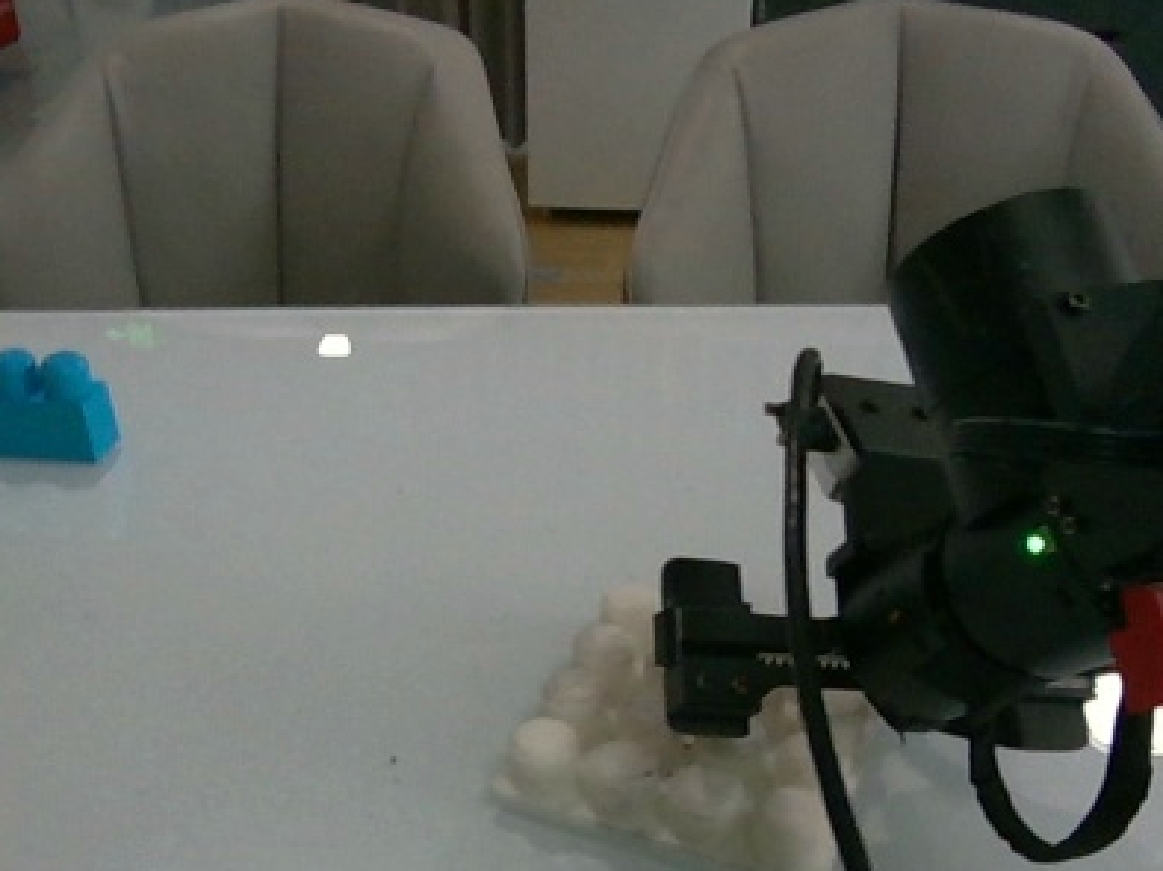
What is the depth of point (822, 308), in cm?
94.7
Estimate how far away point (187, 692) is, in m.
0.51
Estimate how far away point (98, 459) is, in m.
0.65
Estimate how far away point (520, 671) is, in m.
0.47
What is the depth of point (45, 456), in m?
0.68
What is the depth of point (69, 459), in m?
0.65
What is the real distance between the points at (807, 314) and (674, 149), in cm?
17.7
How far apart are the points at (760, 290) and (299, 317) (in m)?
0.41
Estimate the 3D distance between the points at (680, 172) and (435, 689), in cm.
64.0
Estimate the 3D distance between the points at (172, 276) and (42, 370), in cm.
41.8
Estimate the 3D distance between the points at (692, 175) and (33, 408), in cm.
56.9
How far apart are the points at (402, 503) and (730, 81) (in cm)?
56.7
